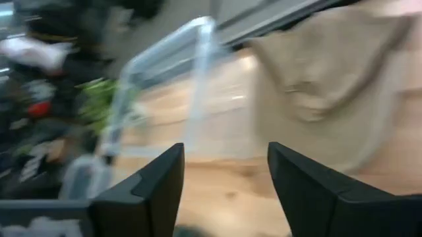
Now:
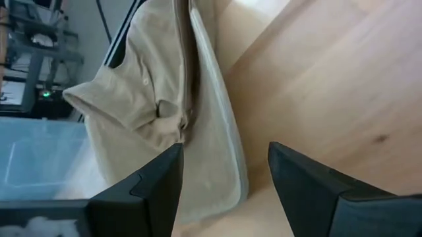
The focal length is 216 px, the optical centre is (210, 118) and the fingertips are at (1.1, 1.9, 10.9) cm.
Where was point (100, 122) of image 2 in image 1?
[263, 74]
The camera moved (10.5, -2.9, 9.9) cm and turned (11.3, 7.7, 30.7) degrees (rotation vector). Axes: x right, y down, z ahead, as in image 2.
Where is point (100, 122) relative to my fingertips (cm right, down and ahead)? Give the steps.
Match in image 1: (263, 74)
Lens distortion: small
With the camera's turn undone = (263, 74) rotated by (-11.3, -7.7, -30.7) degrees = (216, 103)
Disparity in x = 216 − 100 = 116 px
Pixels from centre = 216 − 210 = 6 px
Depth = (focal length × move right − pixels from centre × move ahead) / disparity = (216 × 10.5 − 6 × 9.9) / 116 = (2268 − 59.4) / 116 = 2208.6 / 116 = 19.0 cm
Right of the camera = (x − centre x) × depth / focal length = (100 − 210) × 19.0 / 216 = -9.7 cm
Down from the camera = (y − centre y) × depth / focal length = (122 − 118) × 19.0 / 216 = 0.4 cm
Offset = (right, down, depth) − fingertips = (-9.7, 0.4, 19.0) − (1.1, 1.9, 10.9) = (-10.8, -1.5, 8.1) cm
Is that point where the fingertips would close? no
